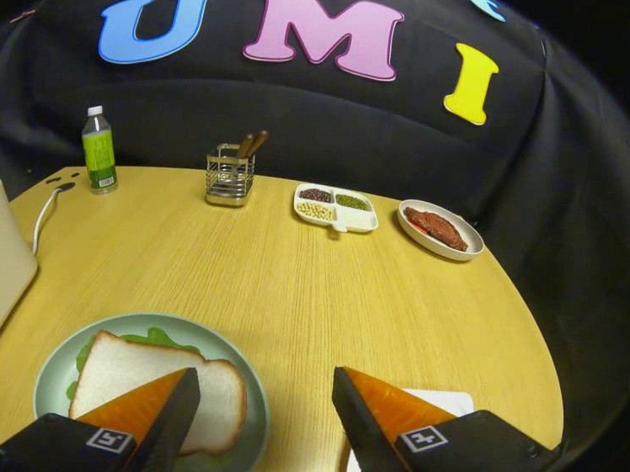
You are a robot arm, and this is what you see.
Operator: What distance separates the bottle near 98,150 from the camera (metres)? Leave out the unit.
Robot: 0.390
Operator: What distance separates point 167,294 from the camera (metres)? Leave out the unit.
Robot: 0.267
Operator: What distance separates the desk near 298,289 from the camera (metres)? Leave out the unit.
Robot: 0.321
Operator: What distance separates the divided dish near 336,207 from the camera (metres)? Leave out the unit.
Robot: 0.496
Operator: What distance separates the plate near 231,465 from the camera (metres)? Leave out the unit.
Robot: 0.118
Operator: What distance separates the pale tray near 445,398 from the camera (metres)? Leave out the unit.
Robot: 0.213
